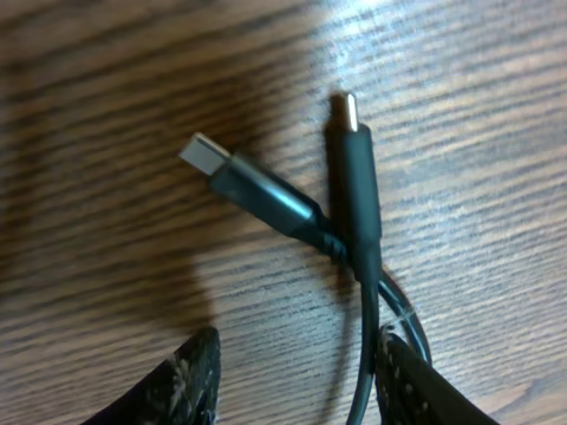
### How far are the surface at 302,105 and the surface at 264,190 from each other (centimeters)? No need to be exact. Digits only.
2

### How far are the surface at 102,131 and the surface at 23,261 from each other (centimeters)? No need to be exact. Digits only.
4

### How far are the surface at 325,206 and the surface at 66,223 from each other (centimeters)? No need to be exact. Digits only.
6

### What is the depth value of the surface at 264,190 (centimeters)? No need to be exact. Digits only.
8

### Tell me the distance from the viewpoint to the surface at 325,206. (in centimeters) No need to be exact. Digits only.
9

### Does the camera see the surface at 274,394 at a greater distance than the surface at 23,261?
Yes

